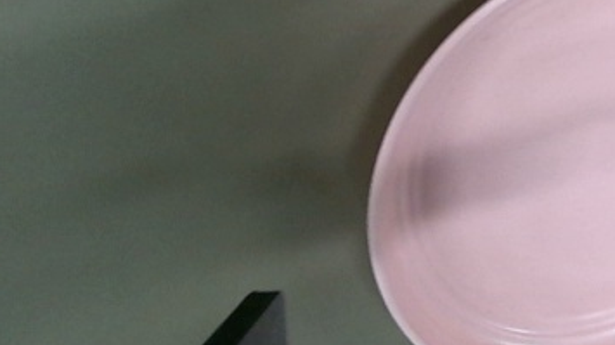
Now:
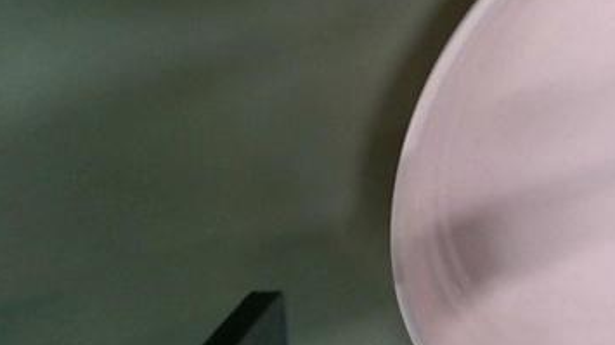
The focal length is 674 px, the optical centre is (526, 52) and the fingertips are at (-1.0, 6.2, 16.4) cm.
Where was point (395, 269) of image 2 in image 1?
[372, 191]
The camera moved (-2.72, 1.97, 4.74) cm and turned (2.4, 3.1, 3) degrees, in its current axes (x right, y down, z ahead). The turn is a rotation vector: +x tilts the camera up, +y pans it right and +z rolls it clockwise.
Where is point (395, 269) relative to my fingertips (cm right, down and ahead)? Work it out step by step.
In image 1: (372, 191)
Lens distortion: small
With the camera's turn undone = (372, 191) rotated by (-2.4, -3.1, -3) degrees = (340, 232)
Disparity in x = 340 - 395 = -55 px
Pixels from centre = 340 - 526 = -186 px
Depth = (focal length * move right - pixels from centre * move ahead) / disparity = (674 * (-2.72) - (-186) * 4.74) / (-55) = (-1833.28 - (-881.64)) / (-55) = -951.64 / (-55) = 17.3 cm
Right of the camera = (x - centre x) * depth / focal length = (395 - 526) * 17.3 / 674 = -3.4 cm
Down from the camera = (y - centre y) * depth / focal length = (269 - 52) * 17.3 / 674 = 5.6 cm
From the fingertips = (right, down, depth) - fingertips = (-3.4, 5.6, 17.3) - (-1.0, 6.2, 16.4) = (-2.4, -0.6, 0.9) cm
Is that point where the fingertips would close? maybe
